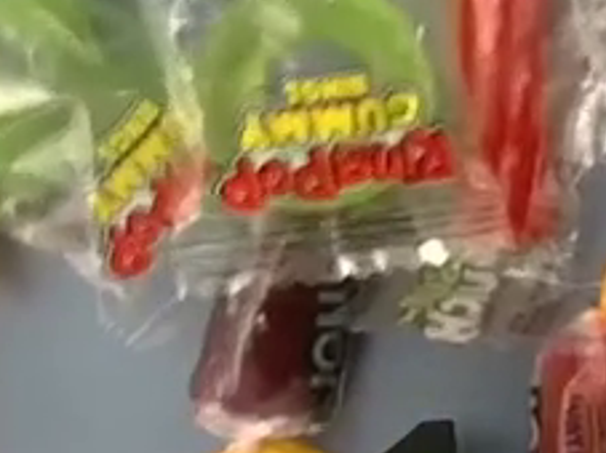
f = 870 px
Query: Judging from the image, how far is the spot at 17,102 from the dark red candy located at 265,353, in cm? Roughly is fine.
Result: 5
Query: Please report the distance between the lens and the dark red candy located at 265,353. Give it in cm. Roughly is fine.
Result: 11
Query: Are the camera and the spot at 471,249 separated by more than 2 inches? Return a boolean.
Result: true
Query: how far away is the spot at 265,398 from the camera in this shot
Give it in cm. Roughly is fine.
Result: 11
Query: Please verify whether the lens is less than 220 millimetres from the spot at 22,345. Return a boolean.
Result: true
